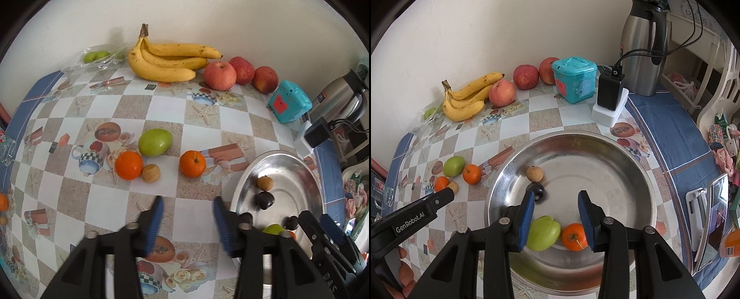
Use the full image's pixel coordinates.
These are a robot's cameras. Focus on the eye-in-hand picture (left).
width of the green fruit at pixel (155,142): 2.0 in
shallower of the tablecloth at pixel (161,110) and the green fruit at pixel (155,142): the green fruit
